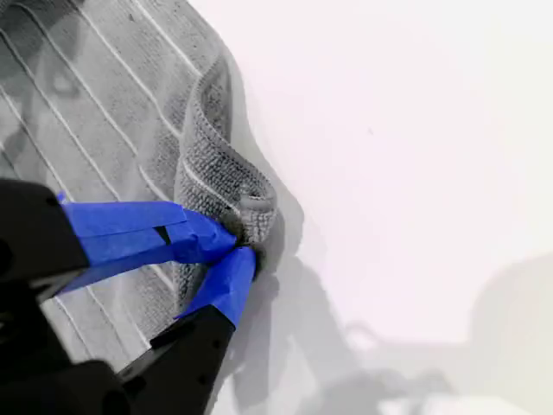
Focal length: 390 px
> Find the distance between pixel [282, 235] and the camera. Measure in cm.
16.4 cm.
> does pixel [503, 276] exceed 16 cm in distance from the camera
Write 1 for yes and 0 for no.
0
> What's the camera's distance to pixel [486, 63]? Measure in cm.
12.1 cm.
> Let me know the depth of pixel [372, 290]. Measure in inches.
5.7 in.
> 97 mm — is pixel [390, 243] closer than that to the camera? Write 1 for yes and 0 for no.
0
